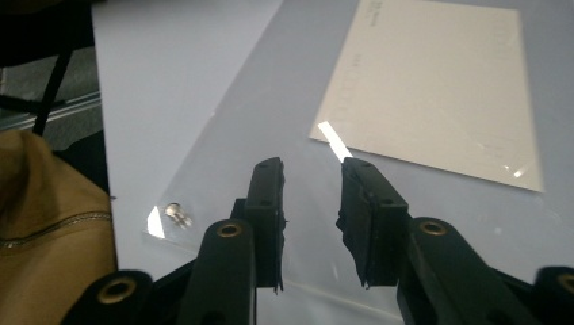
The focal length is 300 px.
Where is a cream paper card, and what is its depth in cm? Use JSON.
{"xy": [439, 87], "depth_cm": 21.1}
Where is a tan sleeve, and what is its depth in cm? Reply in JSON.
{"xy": [46, 203], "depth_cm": 21.9}
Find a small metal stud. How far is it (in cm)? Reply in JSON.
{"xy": [178, 215], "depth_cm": 17.0}
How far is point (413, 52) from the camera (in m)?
0.234
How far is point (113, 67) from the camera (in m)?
0.245
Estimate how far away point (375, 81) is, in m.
0.218
